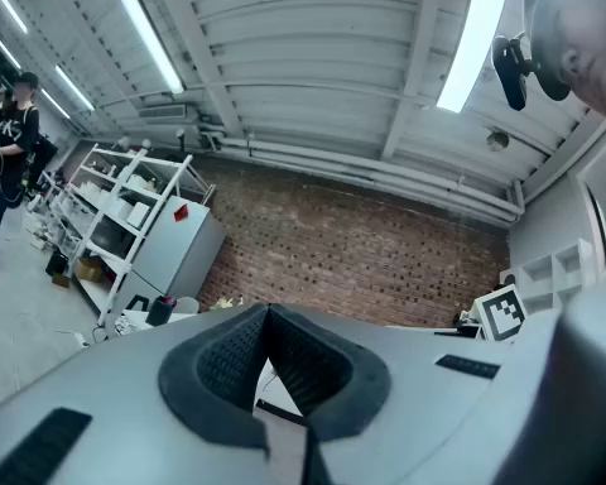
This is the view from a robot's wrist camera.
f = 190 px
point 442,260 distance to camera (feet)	7
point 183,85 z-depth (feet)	4
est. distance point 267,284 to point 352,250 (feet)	3
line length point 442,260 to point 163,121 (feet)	14
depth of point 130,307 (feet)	3
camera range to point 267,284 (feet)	7
